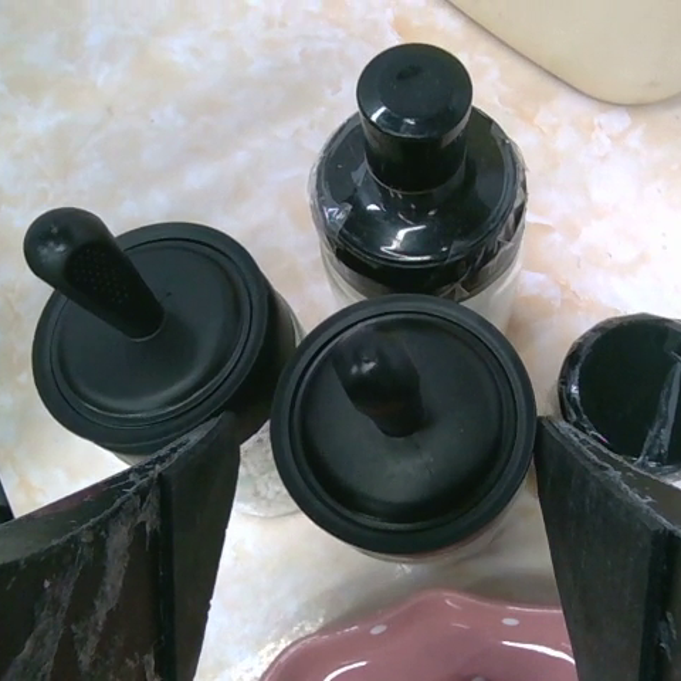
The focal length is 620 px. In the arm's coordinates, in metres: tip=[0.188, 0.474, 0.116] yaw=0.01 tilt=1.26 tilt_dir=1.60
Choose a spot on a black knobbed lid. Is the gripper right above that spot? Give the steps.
Black knobbed lid: at (403, 410)
Spot straight below the gripper: (385, 429)
Offset right in the image ≈ 0.006 m
Offset up in the image ≈ -0.004 m
Image right, in the arm's axes = (cos(yaw), sin(yaw)) = (cos(0.01), sin(0.01)) = (1.000, 0.010)
Image up, in the arm's axes = (-sin(yaw), cos(yaw)) = (-0.010, 1.000)
Move = offset right × image right + offset up × image up = 0.006 × (1.000, 0.010) + (-0.004) × (-0.010, 1.000) = (0.006, -0.004) m
New position = tip + move = (0.188, 0.474) + (0.006, -0.004) = (0.194, 0.470) m
Length of the move = √(0.006² + (-0.004)²) = 0.007 m
Lined up (within 0.02 m)? 0.007 < 0.02, so yes
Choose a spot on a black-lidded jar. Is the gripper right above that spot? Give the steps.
Black-lidded jar: at (420, 173)
Spot straight below the gripper: (385, 429)
Offset right in the image ≈ 0.011 m
Offset up in the image ≈ 0.054 m
Image right, in the arm's axes = (cos(yaw), sin(yaw)) = (cos(0.01), sin(0.01)) = (1.000, 0.010)
Image up, in the arm's axes = (-sin(yaw), cos(yaw)) = (-0.010, 1.000)
Move = offset right × image right + offset up × image up = 0.011 × (1.000, 0.010) + 0.054 × (-0.010, 1.000) = (0.010, 0.054) m
New position = tip + move = (0.188, 0.474) + (0.010, 0.054) = (0.198, 0.528) m
Length of the move = √(0.010² + 0.054²) = 0.055 m
Lined up (within 0.02 m)? 0.055 ≥ 0.02, so no
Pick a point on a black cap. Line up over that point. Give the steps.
Black cap: at (416, 84)
Spot straight below the gripper: (385, 429)
Offset right in the image ≈ 0.011 m
Offset up in the image ≈ 0.063 m
Image right, in the arm's axes = (cos(yaw), sin(yaw)) = (cos(0.01), sin(0.01)) = (1.000, 0.010)
Image up, in the arm's axes = (-sin(yaw), cos(yaw)) = (-0.010, 1.000)
Move = offset right × image right + offset up × image up = 0.011 × (1.000, 0.010) + 0.063 × (-0.010, 1.000) = (0.010, 0.063) m
New position = tip + move = (0.188, 0.474) + (0.010, 0.063) = (0.198, 0.537) m
Length of the move = √(0.010² + 0.063²) = 0.064 m
Lined up to begin with (within 0.02 m)? 0.064 ≥ 0.02, so no
